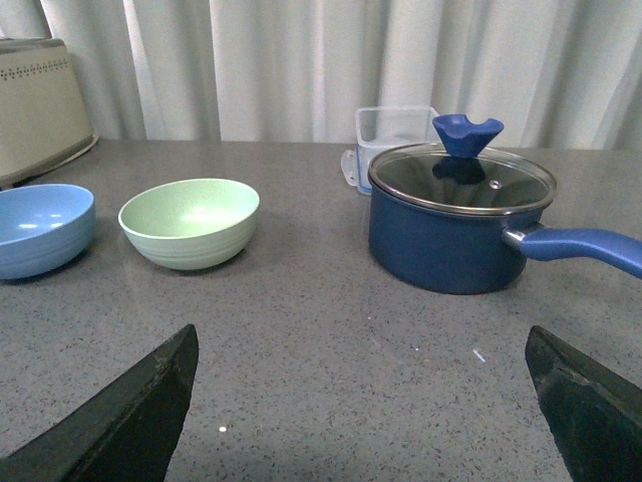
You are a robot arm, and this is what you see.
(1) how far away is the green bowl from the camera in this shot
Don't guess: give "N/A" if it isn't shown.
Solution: About 451 mm.
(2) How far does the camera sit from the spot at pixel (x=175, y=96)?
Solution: About 744 mm.
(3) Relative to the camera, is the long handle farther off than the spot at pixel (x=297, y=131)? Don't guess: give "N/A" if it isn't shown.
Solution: No.
